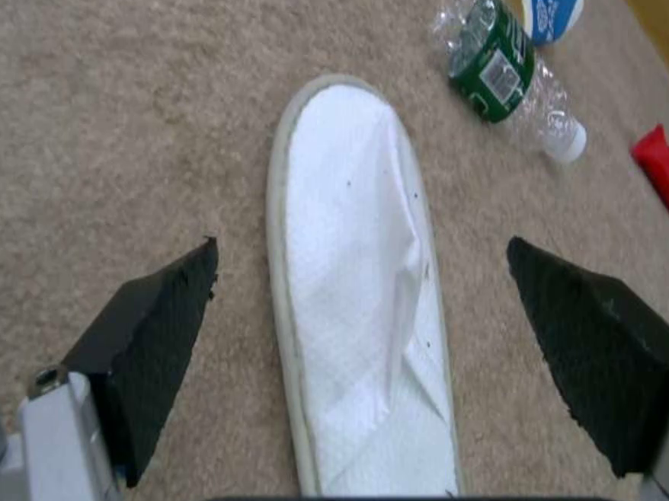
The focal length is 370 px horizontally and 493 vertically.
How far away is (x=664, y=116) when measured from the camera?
60.7 cm

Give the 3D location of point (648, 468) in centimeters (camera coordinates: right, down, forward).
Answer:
(6.6, 3.5, 7.6)

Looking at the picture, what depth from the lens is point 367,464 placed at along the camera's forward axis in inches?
6.41

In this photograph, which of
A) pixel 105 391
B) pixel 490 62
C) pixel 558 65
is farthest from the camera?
pixel 558 65

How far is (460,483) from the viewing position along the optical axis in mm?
189

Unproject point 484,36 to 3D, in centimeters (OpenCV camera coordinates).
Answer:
(12.5, -13.3, 30.5)

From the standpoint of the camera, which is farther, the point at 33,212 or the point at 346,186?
the point at 346,186

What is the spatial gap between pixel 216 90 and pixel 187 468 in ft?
0.468

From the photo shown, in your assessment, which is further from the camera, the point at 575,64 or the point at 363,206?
the point at 575,64

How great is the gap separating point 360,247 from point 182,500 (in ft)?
0.375

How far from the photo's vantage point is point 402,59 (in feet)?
0.967

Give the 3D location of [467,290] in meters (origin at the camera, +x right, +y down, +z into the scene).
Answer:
(0.091, 0.020, 0.250)

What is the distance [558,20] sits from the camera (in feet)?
1.444

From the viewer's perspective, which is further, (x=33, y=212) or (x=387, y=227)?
(x=387, y=227)

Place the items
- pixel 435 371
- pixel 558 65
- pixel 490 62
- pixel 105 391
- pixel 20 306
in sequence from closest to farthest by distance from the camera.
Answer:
pixel 105 391 → pixel 20 306 → pixel 435 371 → pixel 490 62 → pixel 558 65

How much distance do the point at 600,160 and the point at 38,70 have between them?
512mm

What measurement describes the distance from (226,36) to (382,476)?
0.648 ft

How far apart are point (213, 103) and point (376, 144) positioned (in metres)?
0.091

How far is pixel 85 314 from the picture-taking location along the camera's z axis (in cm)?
14.4

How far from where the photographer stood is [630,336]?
0.078 meters

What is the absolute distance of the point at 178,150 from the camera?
0.182m

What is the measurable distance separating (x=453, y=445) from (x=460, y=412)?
3.1 cm

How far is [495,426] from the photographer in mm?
226
